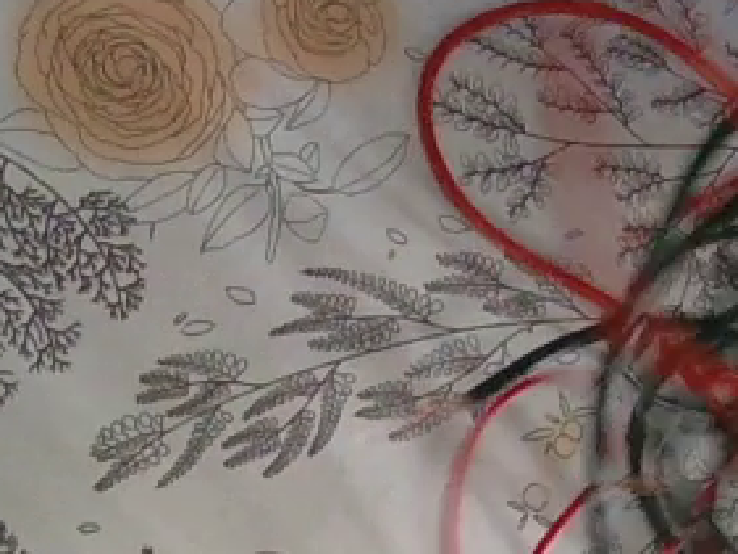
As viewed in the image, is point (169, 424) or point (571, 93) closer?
point (169, 424)

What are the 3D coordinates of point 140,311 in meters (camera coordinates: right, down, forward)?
(-0.040, 0.006, 0.182)

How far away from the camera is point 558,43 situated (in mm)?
233

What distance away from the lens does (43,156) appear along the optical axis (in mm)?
183

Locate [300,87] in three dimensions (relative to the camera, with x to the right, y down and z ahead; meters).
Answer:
(-0.013, -0.037, 0.205)

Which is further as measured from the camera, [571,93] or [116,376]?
[571,93]

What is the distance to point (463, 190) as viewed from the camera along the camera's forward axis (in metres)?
0.214

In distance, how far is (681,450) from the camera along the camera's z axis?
21.9 centimetres

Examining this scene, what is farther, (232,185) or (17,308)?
(232,185)

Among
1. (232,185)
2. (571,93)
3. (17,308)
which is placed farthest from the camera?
(571,93)

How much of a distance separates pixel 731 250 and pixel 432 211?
78mm

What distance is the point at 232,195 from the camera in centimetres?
19.4

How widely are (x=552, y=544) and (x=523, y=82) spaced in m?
0.100

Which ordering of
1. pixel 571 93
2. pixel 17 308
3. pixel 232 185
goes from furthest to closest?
pixel 571 93
pixel 232 185
pixel 17 308

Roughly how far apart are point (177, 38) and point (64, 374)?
6.7cm

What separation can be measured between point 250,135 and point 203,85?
0.041ft

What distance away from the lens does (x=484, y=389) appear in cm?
20.4

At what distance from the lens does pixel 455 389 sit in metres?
0.202

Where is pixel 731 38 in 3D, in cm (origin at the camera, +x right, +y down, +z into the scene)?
(9.0, -5.9, 25.5)

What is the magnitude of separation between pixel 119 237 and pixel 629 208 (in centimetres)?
11.2

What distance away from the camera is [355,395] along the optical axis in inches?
7.62

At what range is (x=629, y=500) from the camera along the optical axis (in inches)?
8.29

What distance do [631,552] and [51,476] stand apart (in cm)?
11.6
